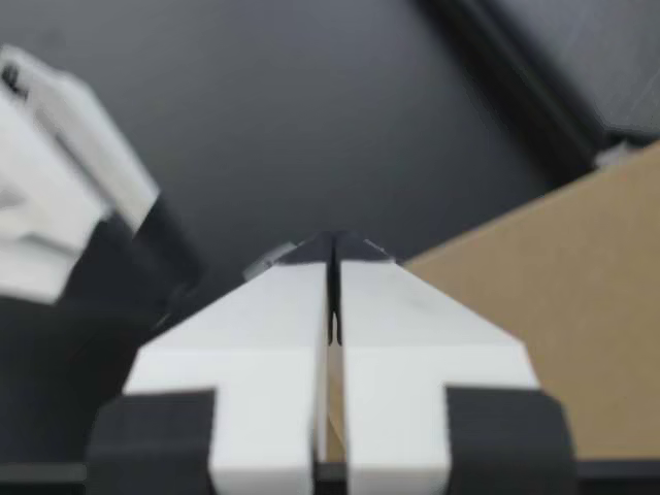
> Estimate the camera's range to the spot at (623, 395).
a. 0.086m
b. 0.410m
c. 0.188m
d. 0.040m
c
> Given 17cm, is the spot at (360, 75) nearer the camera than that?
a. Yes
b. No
b
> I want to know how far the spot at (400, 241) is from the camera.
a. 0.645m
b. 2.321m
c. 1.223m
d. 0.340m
d
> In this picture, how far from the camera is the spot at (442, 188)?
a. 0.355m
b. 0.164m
a
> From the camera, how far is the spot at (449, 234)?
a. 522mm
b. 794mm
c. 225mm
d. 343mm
d
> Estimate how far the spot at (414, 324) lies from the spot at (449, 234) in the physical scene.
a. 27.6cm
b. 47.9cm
a
